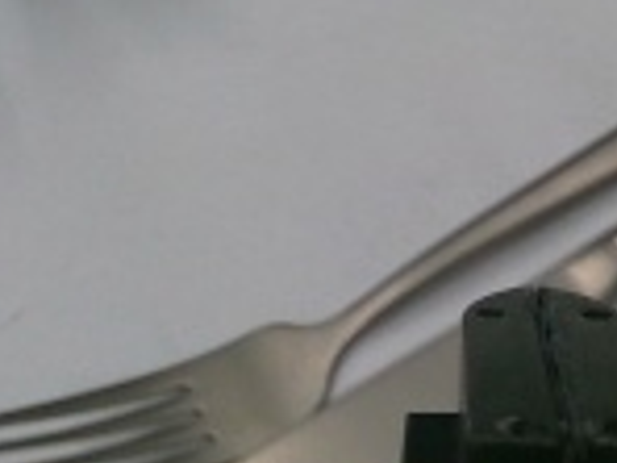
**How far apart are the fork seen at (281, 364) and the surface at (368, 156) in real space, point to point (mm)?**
49 mm

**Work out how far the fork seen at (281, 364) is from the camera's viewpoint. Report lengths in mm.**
168 mm

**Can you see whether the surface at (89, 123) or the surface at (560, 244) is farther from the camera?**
the surface at (89, 123)

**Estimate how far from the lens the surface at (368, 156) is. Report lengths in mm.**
191 mm

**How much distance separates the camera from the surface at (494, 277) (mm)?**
165 mm

